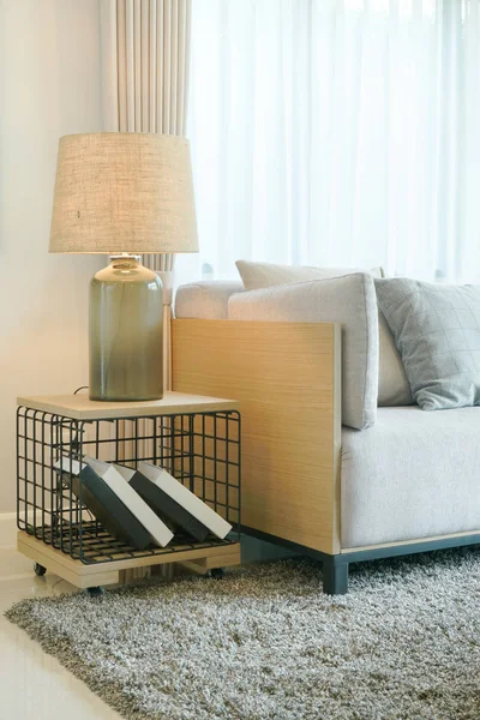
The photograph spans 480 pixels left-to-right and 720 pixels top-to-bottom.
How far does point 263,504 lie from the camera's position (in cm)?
261

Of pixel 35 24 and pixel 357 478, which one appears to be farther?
pixel 35 24

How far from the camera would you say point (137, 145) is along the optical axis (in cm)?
248

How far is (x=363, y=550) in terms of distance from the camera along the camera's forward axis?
2.37m

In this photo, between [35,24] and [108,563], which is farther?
[35,24]

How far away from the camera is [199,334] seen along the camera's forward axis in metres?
2.91

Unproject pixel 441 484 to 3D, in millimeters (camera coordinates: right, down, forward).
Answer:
(518, 320, 2461)

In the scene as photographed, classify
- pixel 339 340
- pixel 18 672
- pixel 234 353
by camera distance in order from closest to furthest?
1. pixel 18 672
2. pixel 339 340
3. pixel 234 353

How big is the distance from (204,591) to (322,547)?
0.31 m

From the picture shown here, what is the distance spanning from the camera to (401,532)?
2.41m

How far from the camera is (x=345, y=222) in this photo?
3.71 metres

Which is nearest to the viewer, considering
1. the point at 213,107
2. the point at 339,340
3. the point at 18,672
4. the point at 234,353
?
the point at 18,672

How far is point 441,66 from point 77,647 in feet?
9.60

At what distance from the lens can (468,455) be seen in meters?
2.51

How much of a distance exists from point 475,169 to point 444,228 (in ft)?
1.01

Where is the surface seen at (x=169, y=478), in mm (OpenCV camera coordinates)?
(-182, 307, 2479)

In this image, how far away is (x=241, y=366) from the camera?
269 centimetres

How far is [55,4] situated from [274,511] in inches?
70.4

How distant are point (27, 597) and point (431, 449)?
3.57 ft

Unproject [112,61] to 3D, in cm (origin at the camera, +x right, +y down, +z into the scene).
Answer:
(-41, -96, 308)

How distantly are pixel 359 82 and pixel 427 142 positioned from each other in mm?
427

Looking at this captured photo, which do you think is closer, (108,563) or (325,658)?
(325,658)

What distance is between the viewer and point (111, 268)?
8.55 ft
